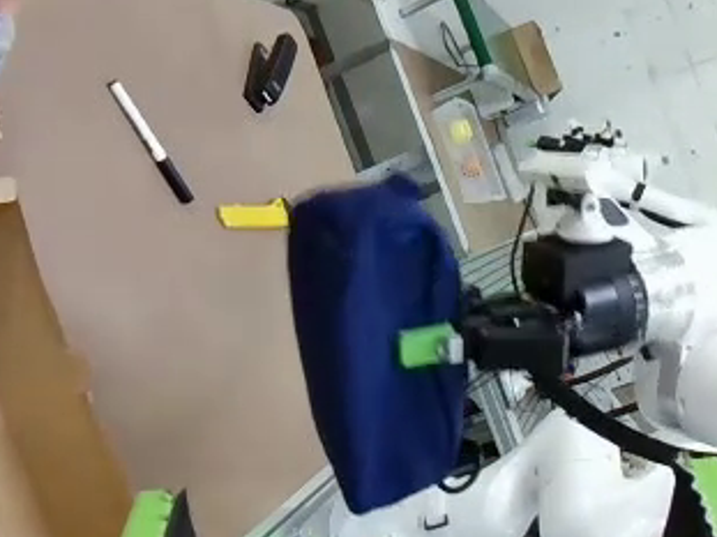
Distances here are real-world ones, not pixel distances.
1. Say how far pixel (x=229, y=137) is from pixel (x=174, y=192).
I'd say 15.3 centimetres.
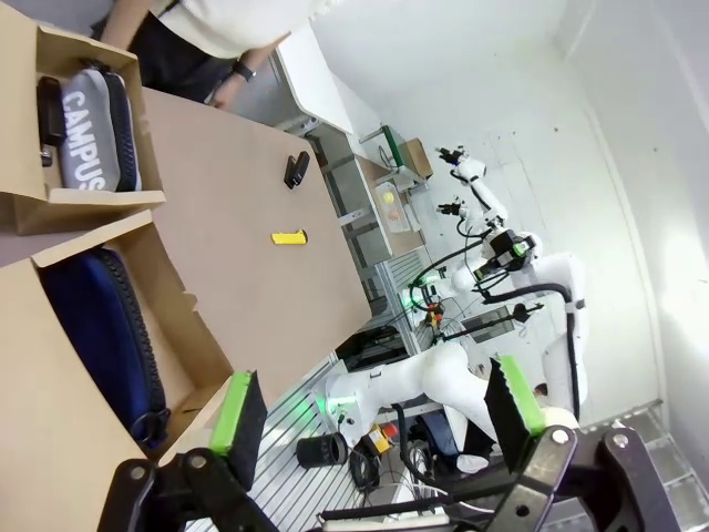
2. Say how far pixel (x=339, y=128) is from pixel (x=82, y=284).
I'd say 143.1 centimetres.
